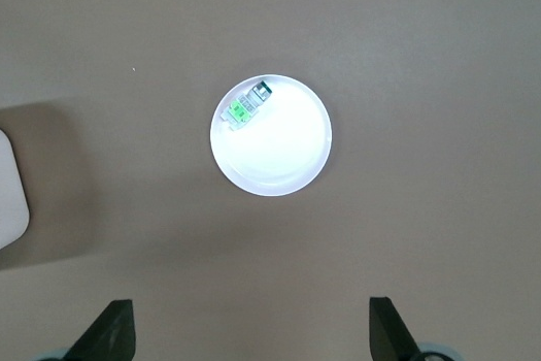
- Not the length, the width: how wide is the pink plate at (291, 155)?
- about 187 mm
